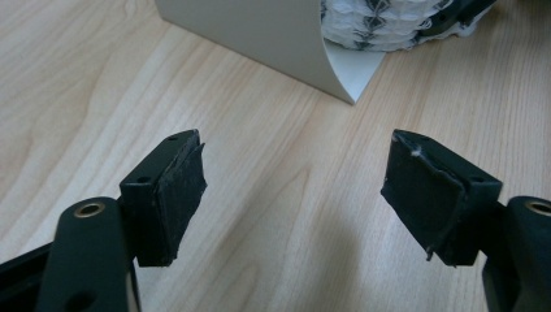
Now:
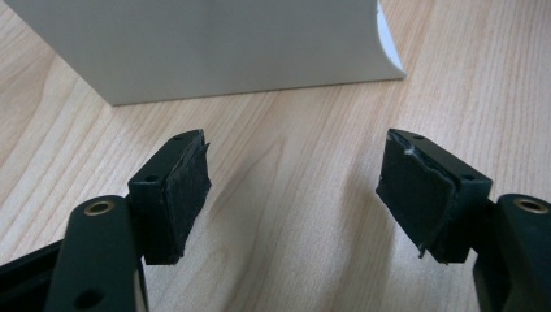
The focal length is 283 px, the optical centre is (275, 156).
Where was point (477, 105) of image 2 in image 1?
[479, 147]
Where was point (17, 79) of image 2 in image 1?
[64, 94]
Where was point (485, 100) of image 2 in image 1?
[486, 143]
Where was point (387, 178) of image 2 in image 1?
on the gripper
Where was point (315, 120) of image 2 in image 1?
[339, 150]
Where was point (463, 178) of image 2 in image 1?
on the gripper
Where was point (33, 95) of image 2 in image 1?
[79, 109]
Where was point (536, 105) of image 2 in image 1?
[528, 151]
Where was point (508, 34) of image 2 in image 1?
[504, 87]
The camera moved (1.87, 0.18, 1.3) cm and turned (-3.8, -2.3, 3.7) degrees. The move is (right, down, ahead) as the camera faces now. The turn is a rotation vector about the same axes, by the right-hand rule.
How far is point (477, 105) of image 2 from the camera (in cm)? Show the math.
In image 1: (479, 147)
Lens distortion: small
Without the rotation = (479, 147) rotated by (3.8, 2.3, -3.7) degrees = (496, 114)
Shift in x = 496 - 477 = 19 px
Pixels from centre = 496 - 275 = 221 px
Depth = (focal length * move right - pixels from centre * move ahead) / shift = (283 * 1.87 - 221 * 1.3) / 19 = (529.21 - 287.3) / 19 = 241.91 / 19 = 12.7 cm
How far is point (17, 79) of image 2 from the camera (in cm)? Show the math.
In image 1: (64, 94)
Lens distortion: small
Without the rotation = (64, 94) rotated by (3.8, 2.3, -3.7) degrees = (74, 89)
Shift in x = 74 - 17 = 57 px
Pixels from centre = 74 - 275 = -201 px
Depth = (focal length * move right - pixels from centre * move ahead) / shift = (283 * 1.87 - (-201) * 1.3) / 57 = (529.21 - (-261.3)) / 57 = 790.51 / 57 = 13.9 cm
